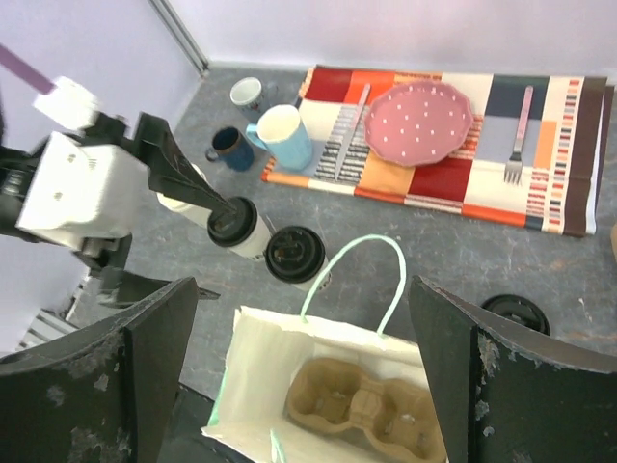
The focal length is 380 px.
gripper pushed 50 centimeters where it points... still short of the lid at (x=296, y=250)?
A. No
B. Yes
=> A. No
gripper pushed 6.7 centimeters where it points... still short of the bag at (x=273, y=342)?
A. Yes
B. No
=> A. Yes
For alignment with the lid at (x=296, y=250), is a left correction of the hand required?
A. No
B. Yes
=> B. Yes
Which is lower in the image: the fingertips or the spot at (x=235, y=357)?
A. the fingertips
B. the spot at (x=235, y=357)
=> B. the spot at (x=235, y=357)
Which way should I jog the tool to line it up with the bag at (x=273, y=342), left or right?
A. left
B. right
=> A. left
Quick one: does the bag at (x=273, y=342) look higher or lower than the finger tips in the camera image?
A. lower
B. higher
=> A. lower
